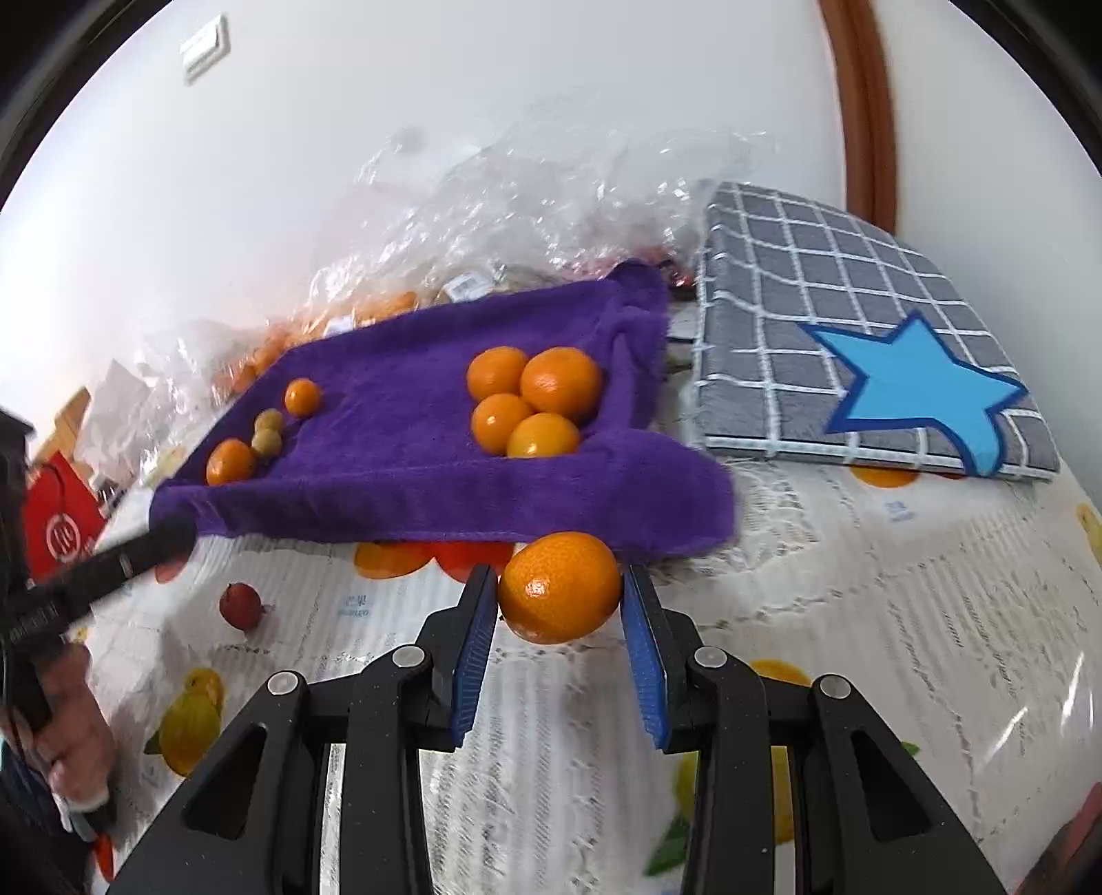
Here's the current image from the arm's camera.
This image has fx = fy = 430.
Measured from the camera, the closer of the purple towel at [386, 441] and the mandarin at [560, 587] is the mandarin.
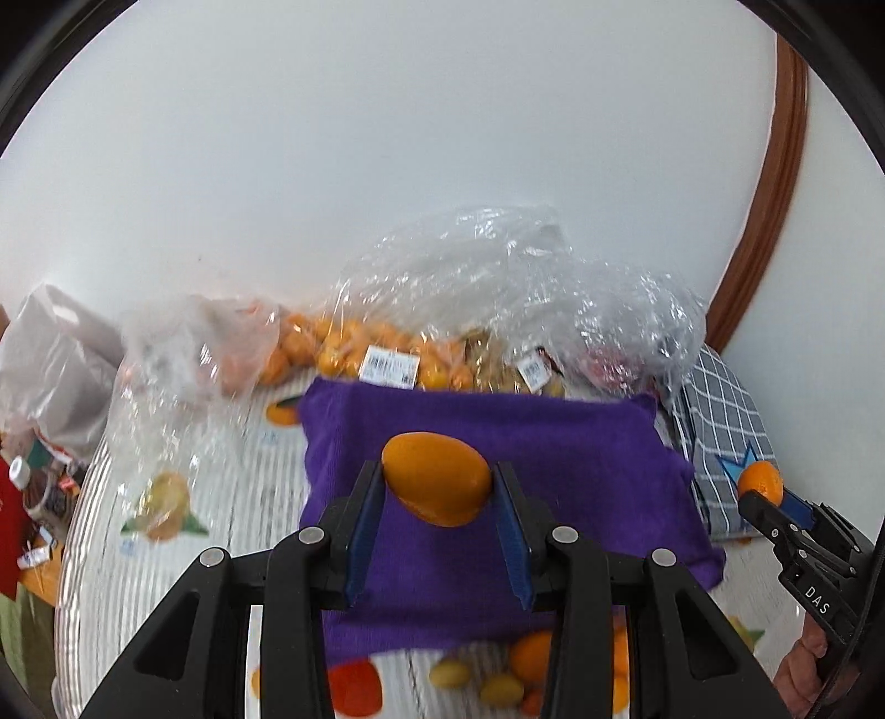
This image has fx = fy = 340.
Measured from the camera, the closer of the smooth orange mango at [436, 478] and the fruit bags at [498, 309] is the smooth orange mango.
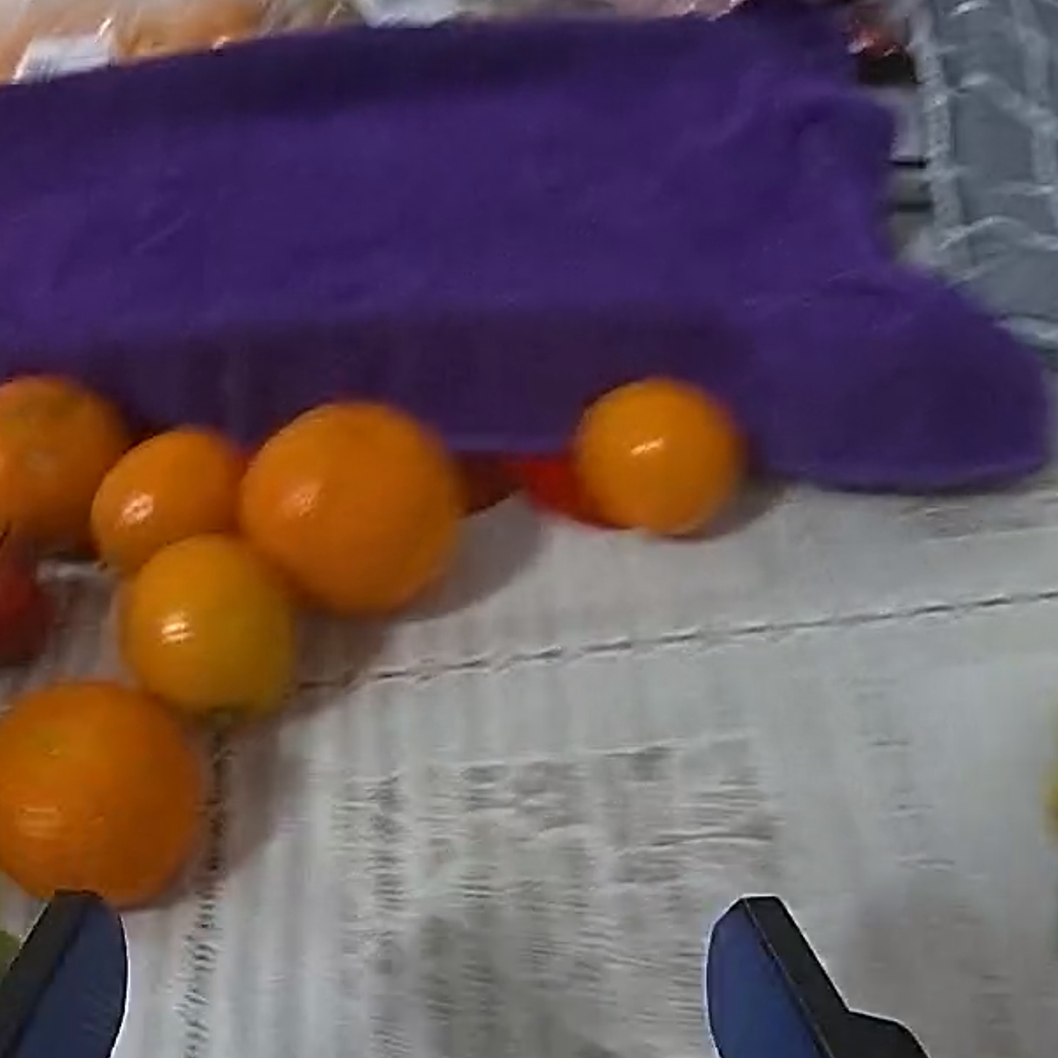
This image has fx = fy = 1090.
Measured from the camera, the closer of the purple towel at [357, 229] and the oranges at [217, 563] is the oranges.
